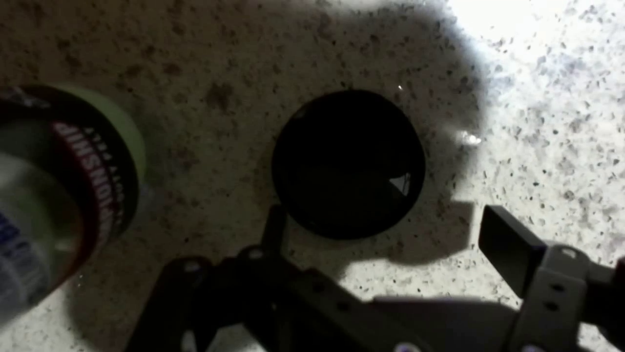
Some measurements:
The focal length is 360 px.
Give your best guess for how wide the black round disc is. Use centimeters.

7.6 cm

